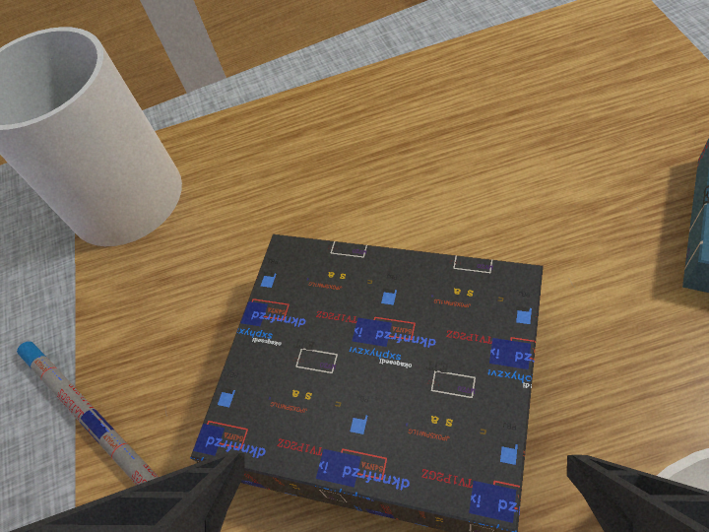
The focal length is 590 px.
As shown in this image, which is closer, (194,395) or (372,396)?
(372,396)

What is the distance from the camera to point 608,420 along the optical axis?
0.25 meters

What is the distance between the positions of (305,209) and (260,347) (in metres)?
0.11

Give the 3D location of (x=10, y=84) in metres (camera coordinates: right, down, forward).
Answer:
(-0.177, -0.093, 0.306)

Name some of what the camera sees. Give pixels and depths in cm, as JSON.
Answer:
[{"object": "box", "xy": [383, 382], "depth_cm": 23.4}, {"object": "pen", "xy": [87, 415], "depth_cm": 27.6}, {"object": "mug", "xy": [83, 138], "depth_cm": 27.8}]

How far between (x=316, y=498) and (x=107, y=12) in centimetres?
235.0

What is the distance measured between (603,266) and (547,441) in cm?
9.1

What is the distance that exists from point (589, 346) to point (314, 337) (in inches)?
4.84

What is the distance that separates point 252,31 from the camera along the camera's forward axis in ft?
6.47

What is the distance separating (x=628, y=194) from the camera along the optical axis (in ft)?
1.00

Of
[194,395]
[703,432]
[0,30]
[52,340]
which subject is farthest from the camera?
[0,30]

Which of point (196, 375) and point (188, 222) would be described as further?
point (188, 222)

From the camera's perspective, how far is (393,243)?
0.31 meters

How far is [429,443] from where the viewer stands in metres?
0.22

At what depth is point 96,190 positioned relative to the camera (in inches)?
11.88

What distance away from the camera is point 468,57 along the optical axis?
0.38 metres

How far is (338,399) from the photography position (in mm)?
233

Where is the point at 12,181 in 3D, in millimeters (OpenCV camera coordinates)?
(-220, -54, 382)
